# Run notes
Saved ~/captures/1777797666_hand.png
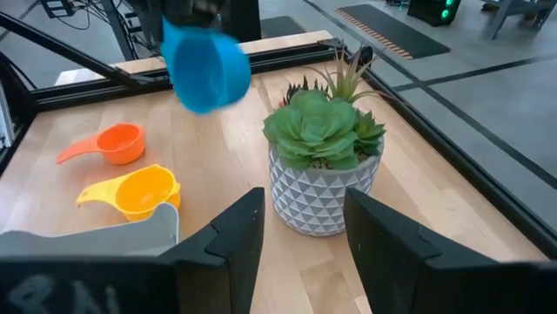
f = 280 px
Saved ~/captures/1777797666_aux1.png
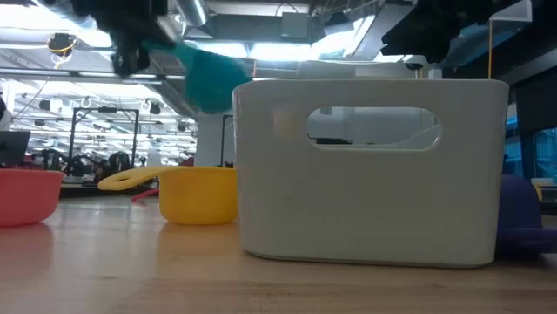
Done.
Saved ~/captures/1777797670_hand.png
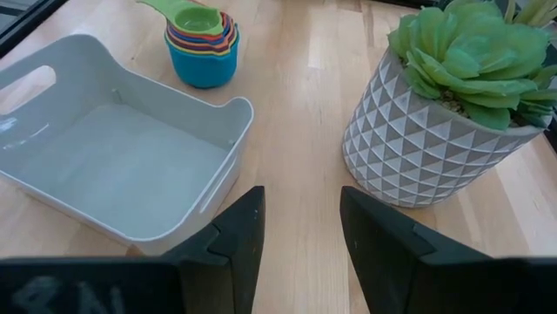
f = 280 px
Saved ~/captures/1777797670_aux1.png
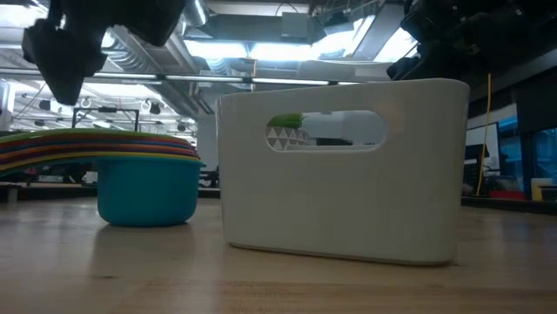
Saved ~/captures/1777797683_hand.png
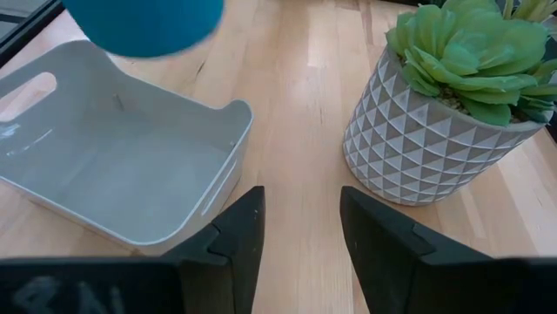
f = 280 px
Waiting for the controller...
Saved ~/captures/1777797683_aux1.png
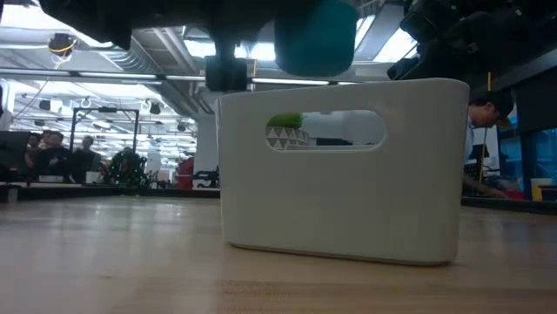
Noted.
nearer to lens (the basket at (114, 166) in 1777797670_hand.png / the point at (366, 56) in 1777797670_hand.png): basket at (114, 166) in 1777797670_hand.png
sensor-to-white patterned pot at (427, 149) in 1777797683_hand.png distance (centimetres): 21.5
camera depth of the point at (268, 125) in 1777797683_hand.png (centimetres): 33.0
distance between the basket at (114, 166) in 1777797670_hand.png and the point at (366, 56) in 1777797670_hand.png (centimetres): 37.7
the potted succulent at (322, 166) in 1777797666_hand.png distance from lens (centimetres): 28.6
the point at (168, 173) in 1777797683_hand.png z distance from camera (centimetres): 27.5
